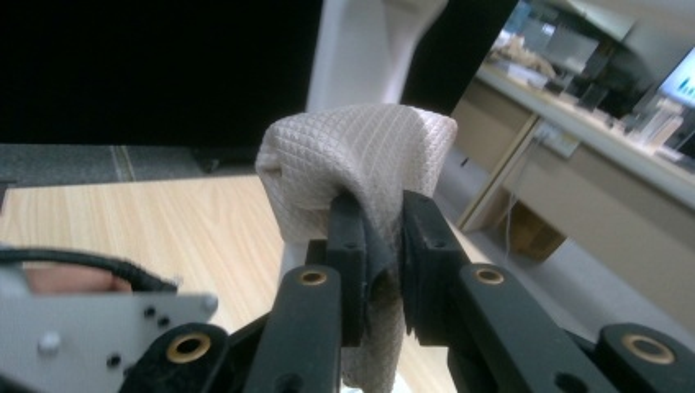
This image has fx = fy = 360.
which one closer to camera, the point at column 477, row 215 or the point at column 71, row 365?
point at column 71, row 365
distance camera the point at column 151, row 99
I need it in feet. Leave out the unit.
3.3
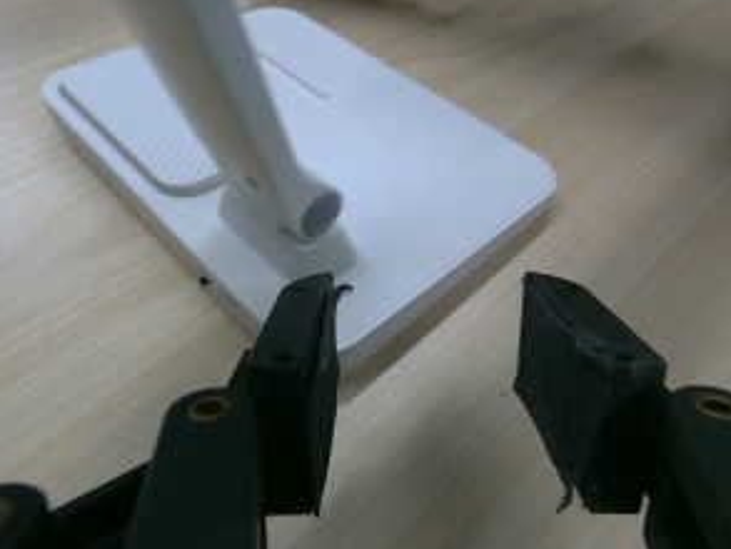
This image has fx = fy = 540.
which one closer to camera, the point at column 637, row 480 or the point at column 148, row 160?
point at column 637, row 480
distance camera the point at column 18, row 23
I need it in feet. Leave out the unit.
0.9
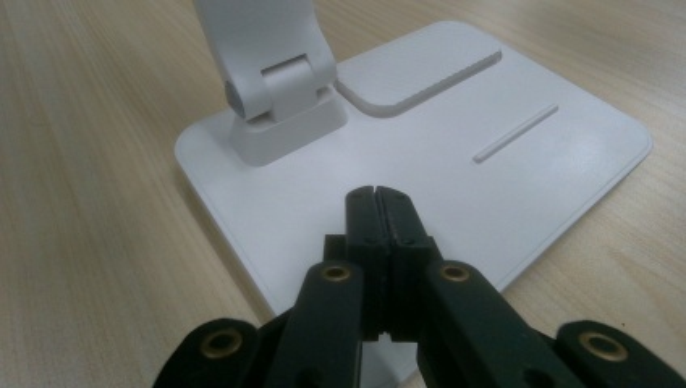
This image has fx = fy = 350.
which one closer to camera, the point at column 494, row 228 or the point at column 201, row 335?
point at column 201, row 335
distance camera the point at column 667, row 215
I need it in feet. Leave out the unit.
0.5
